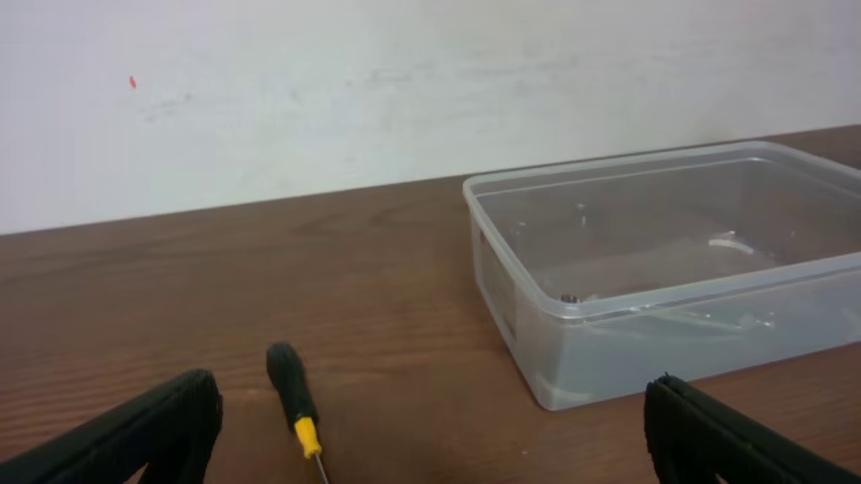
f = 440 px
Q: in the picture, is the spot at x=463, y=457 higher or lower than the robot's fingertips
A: lower
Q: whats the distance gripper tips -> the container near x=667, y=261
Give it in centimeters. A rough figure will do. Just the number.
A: 40
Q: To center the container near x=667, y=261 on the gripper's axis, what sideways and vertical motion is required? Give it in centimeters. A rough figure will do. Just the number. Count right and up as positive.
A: [23, -13]
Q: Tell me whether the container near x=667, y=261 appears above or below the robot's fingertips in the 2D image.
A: above
